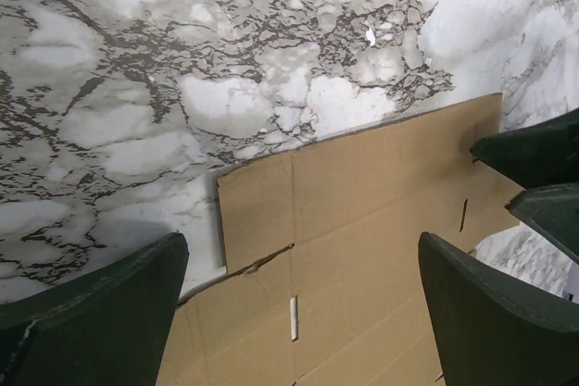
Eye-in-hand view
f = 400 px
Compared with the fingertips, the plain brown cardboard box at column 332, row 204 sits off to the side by 1.4 centimetres right.
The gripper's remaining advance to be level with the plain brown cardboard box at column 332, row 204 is 4.7 centimetres.
